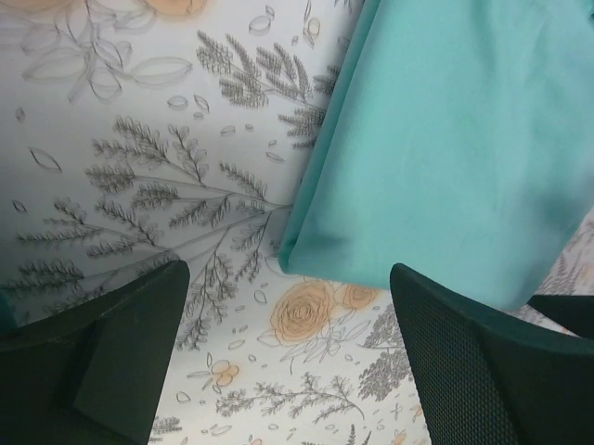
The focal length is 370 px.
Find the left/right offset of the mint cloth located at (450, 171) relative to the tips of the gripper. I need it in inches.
right by 3.4 inches
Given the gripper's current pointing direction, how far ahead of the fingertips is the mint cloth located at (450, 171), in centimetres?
~6.6 centimetres
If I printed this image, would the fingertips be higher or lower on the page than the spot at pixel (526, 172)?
lower
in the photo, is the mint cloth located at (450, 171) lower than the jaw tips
no
